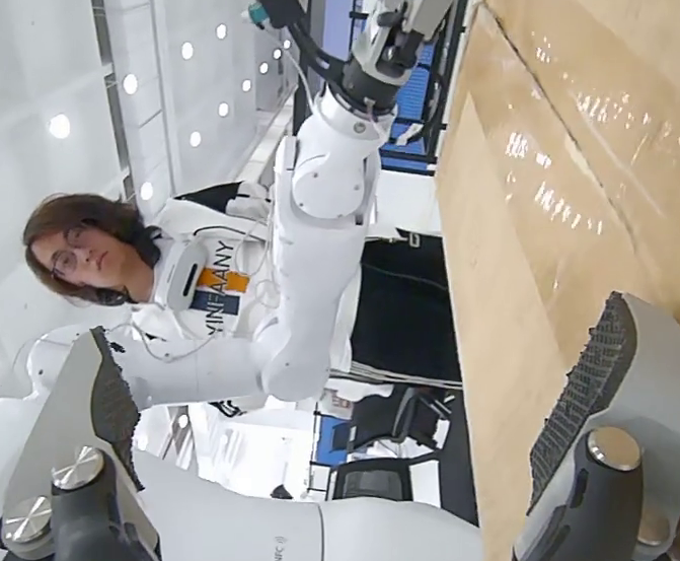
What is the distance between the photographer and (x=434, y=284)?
1.072m

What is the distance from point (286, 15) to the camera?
1.265 ft

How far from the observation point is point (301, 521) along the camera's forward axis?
1.564 feet

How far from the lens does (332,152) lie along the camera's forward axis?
0.473 metres

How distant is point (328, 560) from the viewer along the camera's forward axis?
44.2 centimetres

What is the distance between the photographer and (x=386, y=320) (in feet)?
3.486

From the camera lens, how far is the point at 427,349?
3.492ft
